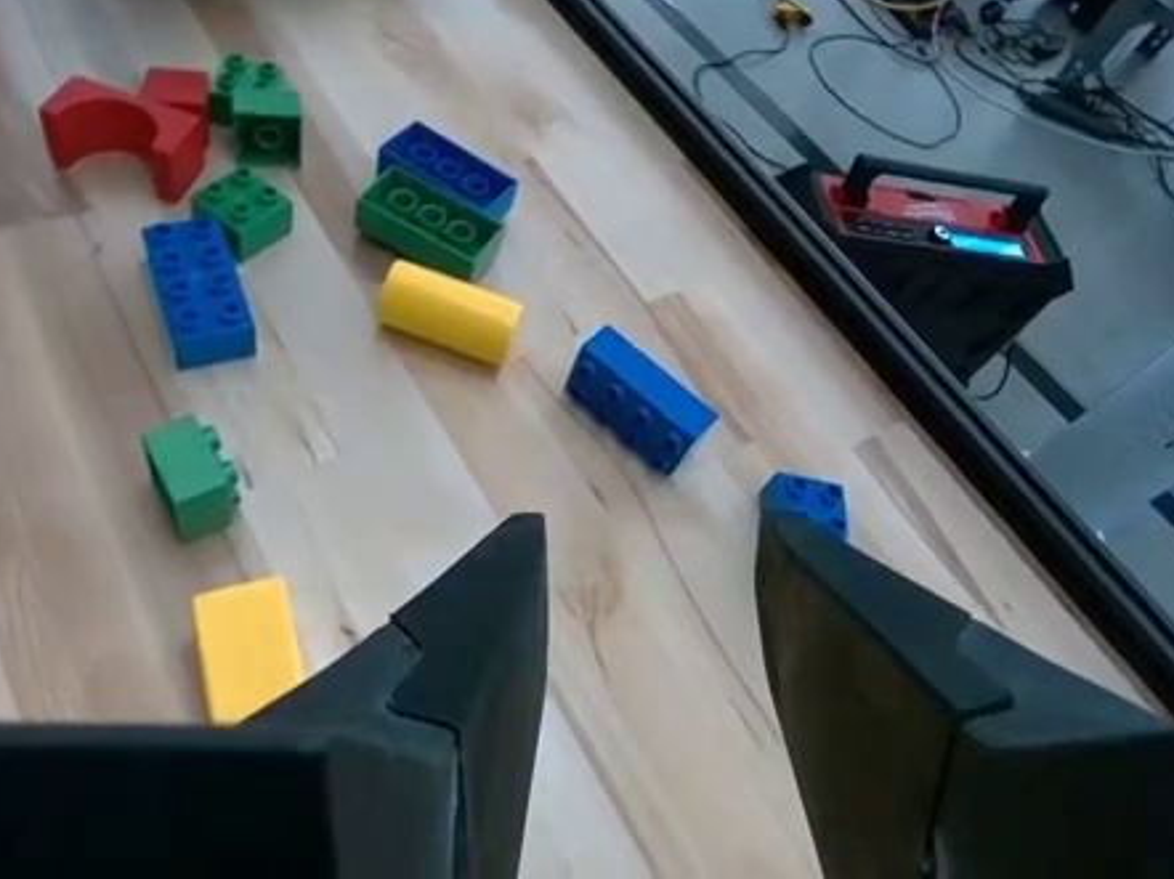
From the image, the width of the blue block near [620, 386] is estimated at 3.5 cm.
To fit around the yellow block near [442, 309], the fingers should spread 2.9 cm.
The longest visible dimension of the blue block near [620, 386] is 6.2 cm.
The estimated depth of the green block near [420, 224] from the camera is 41.0 cm.
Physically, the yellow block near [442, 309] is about 6.0 cm in length.
